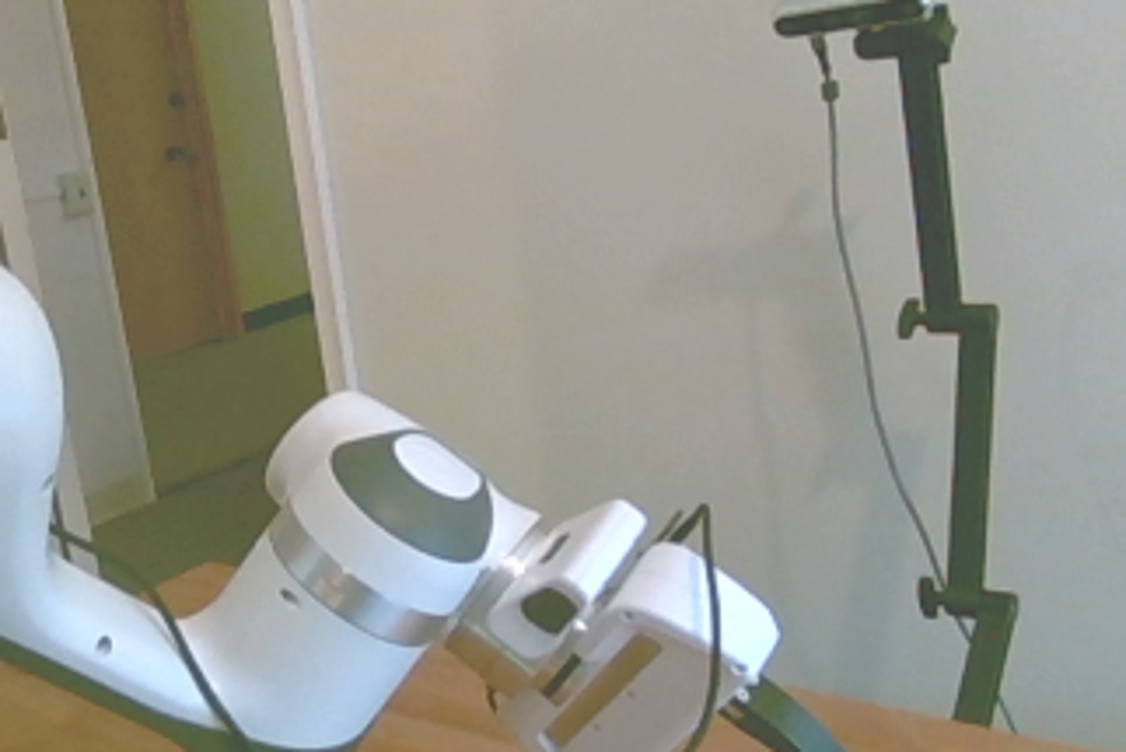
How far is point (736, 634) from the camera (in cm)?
63.5
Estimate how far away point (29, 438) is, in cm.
51.2
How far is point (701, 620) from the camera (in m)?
0.636
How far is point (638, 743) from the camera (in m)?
0.717
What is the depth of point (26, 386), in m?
0.506
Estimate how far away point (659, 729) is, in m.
0.699
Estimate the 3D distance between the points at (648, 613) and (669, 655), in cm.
3.2
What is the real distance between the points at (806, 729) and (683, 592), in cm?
9.7
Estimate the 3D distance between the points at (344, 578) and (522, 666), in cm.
12.9
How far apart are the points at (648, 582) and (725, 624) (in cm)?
4.0
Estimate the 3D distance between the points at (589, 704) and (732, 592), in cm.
11.8
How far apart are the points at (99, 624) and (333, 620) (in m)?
0.102
